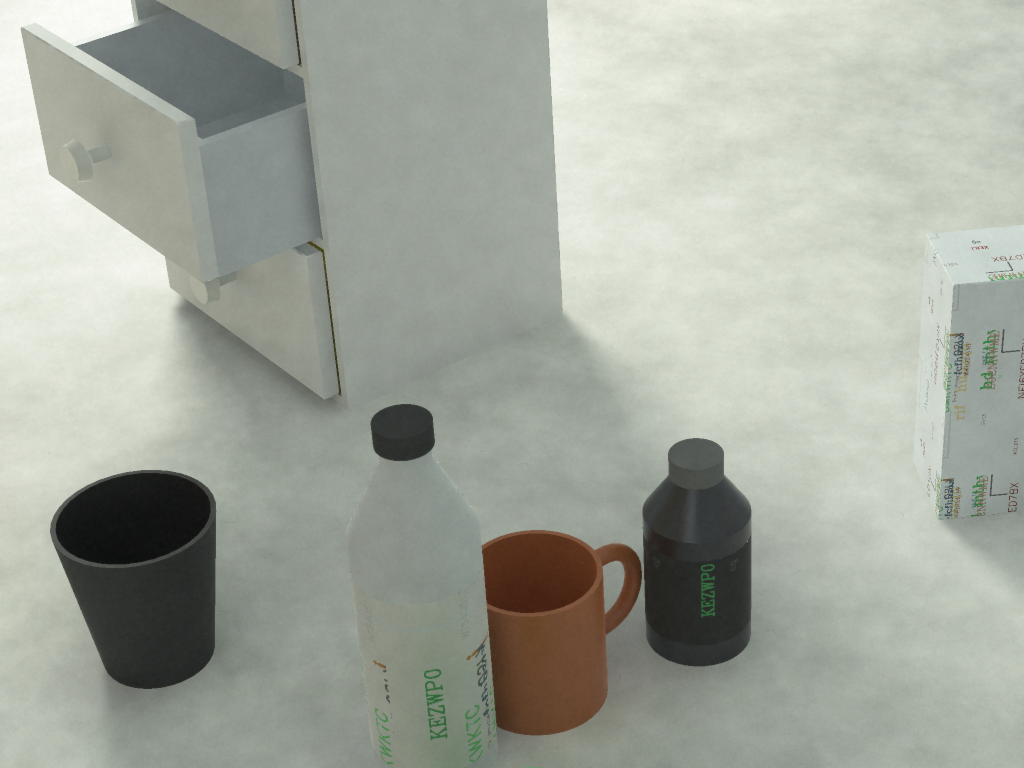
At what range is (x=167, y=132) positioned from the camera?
125.7cm

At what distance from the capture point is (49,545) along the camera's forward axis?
129.5cm

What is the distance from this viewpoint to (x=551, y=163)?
1.43 m

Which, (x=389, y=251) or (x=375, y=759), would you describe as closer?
(x=375, y=759)

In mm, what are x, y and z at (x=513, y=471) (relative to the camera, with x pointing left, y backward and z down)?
(-1, -1334, 56)

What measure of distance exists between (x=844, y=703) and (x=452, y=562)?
0.25 meters

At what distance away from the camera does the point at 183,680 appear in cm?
117.8

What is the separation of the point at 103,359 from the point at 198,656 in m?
0.36

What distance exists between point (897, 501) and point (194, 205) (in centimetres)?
46.6

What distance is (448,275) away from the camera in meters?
1.41

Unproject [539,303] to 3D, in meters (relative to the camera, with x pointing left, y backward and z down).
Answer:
(-0.019, -1.477, -0.057)

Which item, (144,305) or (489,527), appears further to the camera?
(144,305)

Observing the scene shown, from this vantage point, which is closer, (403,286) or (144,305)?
(403,286)

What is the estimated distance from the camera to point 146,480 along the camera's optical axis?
118.8 centimetres

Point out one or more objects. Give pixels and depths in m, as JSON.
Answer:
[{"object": "bottle", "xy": [697, 559], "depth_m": 1.124}, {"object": "cup", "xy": [149, 599], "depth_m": 1.130}]

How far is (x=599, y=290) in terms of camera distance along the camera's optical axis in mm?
1521

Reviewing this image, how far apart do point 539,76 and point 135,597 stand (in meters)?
0.47

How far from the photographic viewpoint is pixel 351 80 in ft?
4.25
